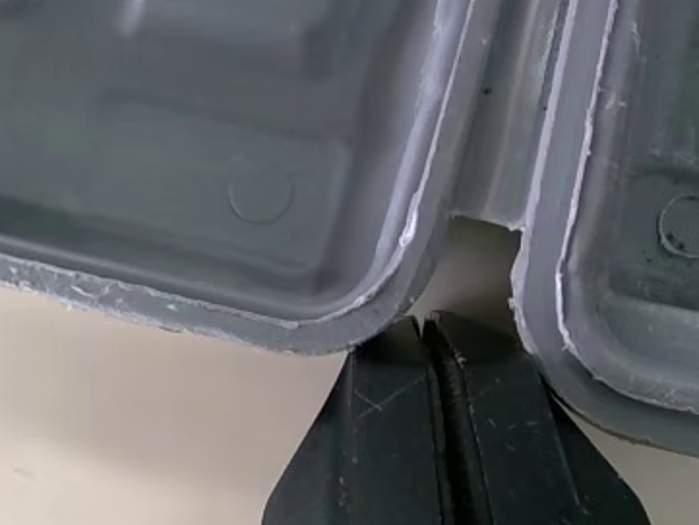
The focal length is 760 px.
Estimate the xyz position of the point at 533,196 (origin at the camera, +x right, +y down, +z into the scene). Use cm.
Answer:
(1.9, -0.7, 7.9)

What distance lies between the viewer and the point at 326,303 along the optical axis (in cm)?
8.3

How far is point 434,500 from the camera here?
6.1 cm

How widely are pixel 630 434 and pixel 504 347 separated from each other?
0.66 inches

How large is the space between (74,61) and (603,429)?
8.0cm

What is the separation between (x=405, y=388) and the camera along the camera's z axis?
0.076m

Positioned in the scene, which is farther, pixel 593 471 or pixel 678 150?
pixel 678 150

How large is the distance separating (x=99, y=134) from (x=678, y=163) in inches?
2.88

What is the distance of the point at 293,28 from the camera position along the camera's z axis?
9.9 cm

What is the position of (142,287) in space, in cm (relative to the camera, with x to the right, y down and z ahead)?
(-2.1, 0.2, 7.8)

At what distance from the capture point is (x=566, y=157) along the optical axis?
0.258ft

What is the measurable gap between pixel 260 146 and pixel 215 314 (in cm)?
3.0

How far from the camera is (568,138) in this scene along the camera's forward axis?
7.9 cm

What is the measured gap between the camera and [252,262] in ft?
0.313

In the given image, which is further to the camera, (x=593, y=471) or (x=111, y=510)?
(x=111, y=510)

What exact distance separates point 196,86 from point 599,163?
0.171ft

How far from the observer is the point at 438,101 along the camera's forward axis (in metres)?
0.086

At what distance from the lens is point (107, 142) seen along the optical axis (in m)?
0.100

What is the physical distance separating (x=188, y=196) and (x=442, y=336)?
0.037 m

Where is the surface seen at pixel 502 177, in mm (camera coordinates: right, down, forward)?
(17, -10, 86)

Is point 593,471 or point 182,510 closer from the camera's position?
point 593,471
